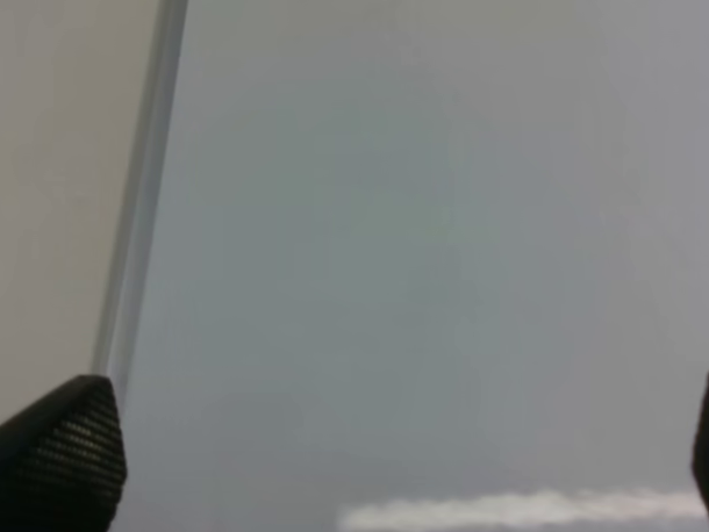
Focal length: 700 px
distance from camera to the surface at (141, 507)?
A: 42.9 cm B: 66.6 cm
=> A
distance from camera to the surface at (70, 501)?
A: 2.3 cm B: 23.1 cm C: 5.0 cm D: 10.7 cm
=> D
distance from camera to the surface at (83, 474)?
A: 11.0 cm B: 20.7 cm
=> A
